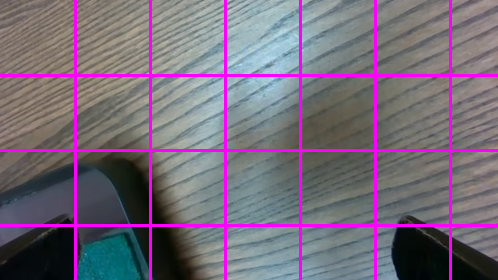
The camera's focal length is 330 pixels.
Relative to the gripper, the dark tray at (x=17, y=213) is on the left.
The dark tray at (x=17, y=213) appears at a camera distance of twenty-five centimetres.
